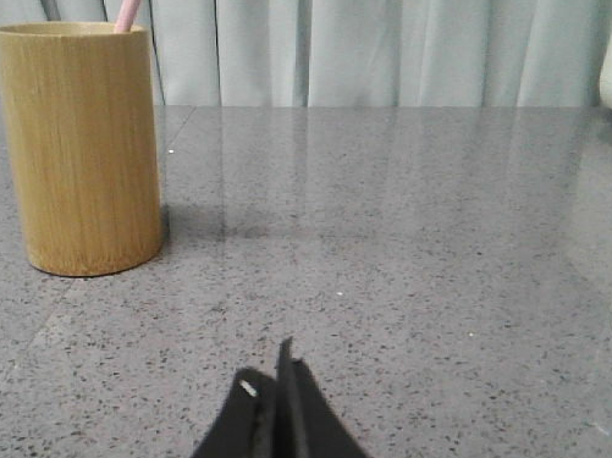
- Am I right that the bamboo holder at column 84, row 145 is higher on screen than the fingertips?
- Yes.
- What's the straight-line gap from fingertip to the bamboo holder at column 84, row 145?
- The bamboo holder at column 84, row 145 is 0.233 m away.
